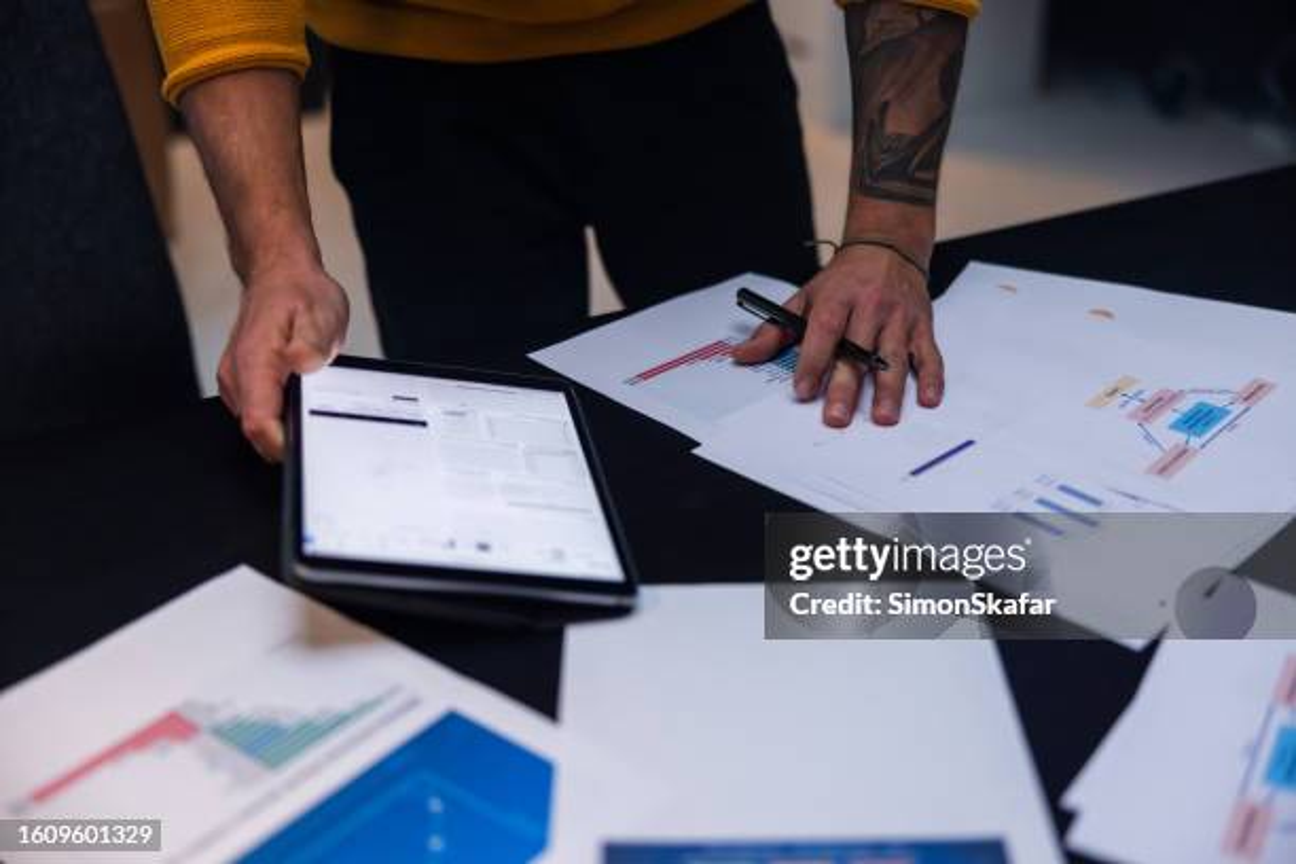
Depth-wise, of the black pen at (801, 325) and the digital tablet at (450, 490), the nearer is the digital tablet.
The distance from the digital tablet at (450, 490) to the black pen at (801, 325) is 333mm.
